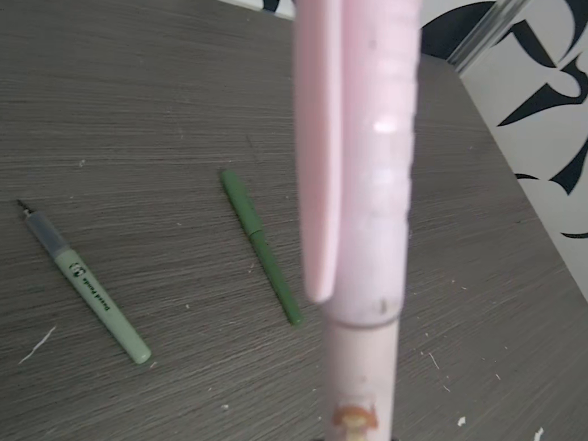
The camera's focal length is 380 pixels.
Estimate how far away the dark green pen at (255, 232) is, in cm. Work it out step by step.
True size ≈ 13.8 cm
Endpoints: (225, 169), (299, 323)
Size in pixels = √((299 - 225)² + (323 - 169)²) = 171 px
Distance from the camera = focal length · true size / size in pixels = 380 · 13.8 / 171 = 30.7 cm
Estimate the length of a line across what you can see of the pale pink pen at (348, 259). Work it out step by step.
True size ≈ 1.5 cm
Endpoints: (303, 258), (405, 262)
Size in pixels = √((405 - 303)² + (262 - 258)²) = 102 px
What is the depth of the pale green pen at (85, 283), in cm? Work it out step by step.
True size ≈ 12.5 cm
Endpoints: (22, 201), (145, 360)
Size in pixels = √((145 - 22)² + (360 - 201)²) = 201 px
Distance from the camera = focal length · true size / size in pixels = 380 · 12.5 / 201 = 23.6 cm
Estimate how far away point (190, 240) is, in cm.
29.6
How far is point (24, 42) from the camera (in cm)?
29.3
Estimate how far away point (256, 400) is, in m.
0.270
